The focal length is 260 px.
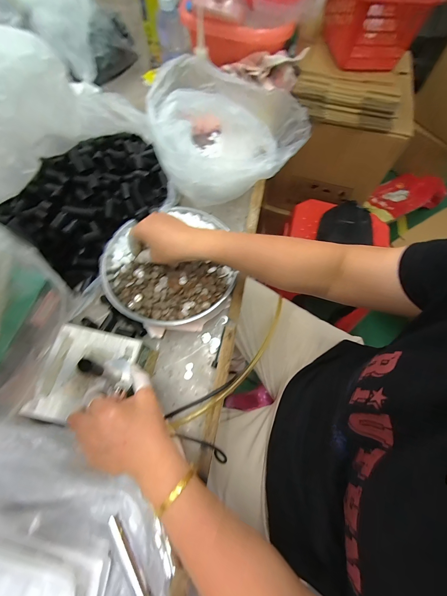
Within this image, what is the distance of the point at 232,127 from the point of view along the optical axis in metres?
0.516

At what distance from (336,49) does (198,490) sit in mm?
990

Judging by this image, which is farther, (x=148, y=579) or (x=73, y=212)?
(x=73, y=212)

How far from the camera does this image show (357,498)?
0.216 m

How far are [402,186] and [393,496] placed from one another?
156.5 cm

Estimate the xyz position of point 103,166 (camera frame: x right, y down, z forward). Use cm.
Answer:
(-21.8, -23.9, 46.3)

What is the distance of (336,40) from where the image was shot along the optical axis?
2.148ft

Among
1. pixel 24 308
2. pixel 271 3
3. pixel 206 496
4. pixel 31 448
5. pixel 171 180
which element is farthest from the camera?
pixel 271 3

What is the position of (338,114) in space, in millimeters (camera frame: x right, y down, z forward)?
(284, -452, 629)

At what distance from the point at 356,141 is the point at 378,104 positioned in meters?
0.085

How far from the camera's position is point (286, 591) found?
0.236 meters

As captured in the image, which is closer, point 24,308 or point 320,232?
point 24,308

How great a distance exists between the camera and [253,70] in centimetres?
59.1

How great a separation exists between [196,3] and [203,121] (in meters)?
0.225

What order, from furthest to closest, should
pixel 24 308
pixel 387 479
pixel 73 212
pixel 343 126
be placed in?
pixel 343 126, pixel 73 212, pixel 387 479, pixel 24 308

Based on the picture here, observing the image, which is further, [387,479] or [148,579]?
[148,579]

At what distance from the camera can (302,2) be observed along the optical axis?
54.9cm

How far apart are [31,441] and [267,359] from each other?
0.383 meters

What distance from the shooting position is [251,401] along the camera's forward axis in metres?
0.712

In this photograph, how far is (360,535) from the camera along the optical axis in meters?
0.202

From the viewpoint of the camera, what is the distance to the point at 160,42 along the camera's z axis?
2.009ft

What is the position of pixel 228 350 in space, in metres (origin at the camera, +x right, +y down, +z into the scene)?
(0.008, 0.081, 0.396)

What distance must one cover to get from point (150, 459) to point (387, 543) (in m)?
0.212
